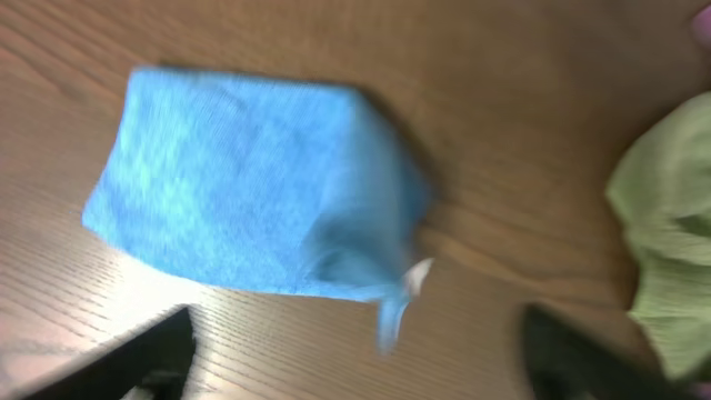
Point (358, 171) is how far from the camera? No need to be exact.
275 millimeters.
Is point (509, 148) at less than 500 millimeters from the camera? Return a boolean.
True
Find the depth of point (472, 332). No need to be exact.
314 millimeters.
I need to know: is point (553, 96) over 100 millimeters from the camera? Return a boolean.
True
Report the point-to-point distance between point (358, 171) and point (553, 96). No need to be exact.
181 millimeters.
How far from the camera would you say point (700, 208) is? No need to be exact.
278 millimeters.
